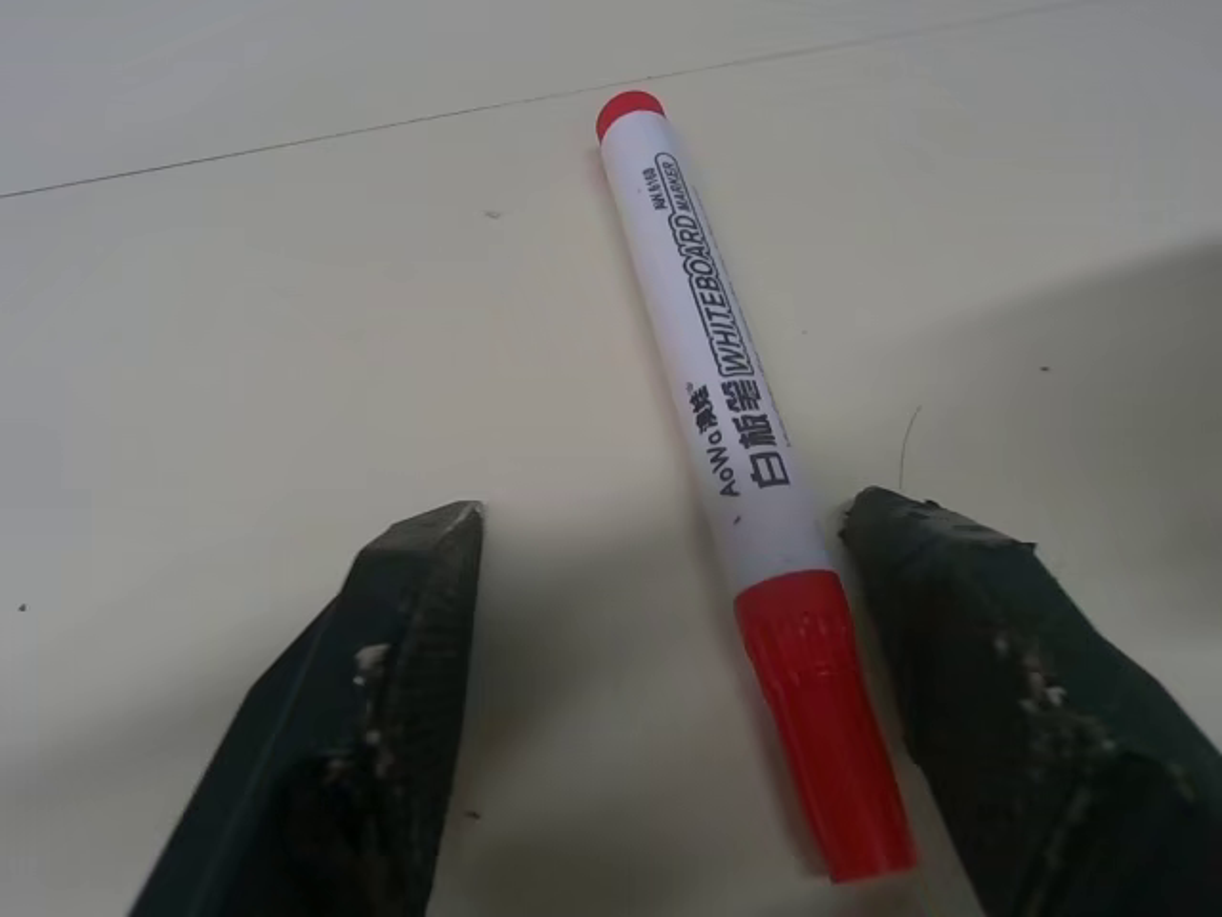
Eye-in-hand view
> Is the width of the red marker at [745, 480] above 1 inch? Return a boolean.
False
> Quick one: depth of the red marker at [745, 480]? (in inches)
3.8 inches.
